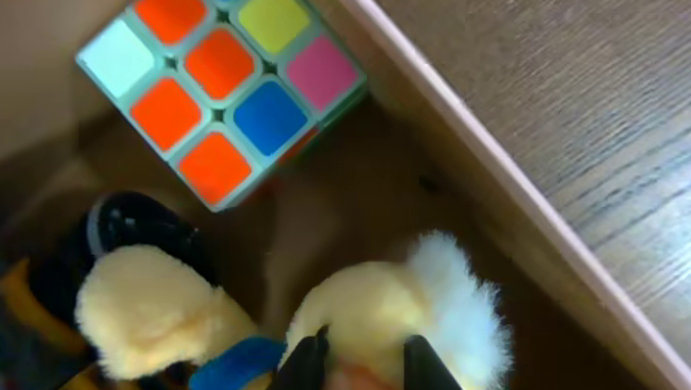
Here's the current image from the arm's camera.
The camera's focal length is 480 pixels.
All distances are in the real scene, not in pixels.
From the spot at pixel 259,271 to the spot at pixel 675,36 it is 7.2 inches.
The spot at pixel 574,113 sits 7.1 inches from the camera.
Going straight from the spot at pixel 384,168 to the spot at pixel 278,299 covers 2.6 inches.
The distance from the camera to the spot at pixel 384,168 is 7.3 inches.
